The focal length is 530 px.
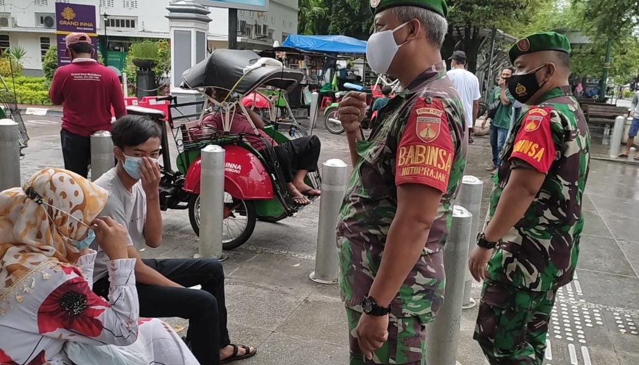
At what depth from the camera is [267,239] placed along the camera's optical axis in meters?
5.56

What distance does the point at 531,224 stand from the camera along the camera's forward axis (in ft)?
7.80

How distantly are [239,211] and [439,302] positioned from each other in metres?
3.42

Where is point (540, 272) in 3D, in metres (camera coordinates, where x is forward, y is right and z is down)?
(2.36, 0.98, 0.40)

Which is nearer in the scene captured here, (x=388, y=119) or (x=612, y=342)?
(x=388, y=119)

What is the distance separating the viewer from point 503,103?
8.52m

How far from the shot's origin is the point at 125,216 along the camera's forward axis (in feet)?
9.08

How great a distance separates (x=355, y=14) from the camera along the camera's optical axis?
89.2 feet

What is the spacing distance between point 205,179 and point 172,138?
7.32 metres

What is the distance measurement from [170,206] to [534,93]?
12.8 ft

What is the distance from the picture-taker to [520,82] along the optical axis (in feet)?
8.49

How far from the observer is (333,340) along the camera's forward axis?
3588 mm

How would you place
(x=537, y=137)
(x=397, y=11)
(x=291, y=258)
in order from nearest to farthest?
(x=397, y=11) < (x=537, y=137) < (x=291, y=258)

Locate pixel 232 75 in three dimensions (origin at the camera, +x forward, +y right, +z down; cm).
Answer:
(524, -86, -106)

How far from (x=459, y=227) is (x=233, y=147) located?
254cm

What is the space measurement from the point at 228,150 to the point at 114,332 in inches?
128

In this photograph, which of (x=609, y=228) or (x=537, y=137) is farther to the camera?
(x=609, y=228)

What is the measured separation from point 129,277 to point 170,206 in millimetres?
3470

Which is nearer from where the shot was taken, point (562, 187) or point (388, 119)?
point (388, 119)

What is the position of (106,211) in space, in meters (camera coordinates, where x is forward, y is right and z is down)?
(2.67, -1.07, 0.14)

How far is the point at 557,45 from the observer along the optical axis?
98.0 inches

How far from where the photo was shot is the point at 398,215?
1.70 m

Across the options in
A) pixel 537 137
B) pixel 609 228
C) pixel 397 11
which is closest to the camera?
pixel 397 11
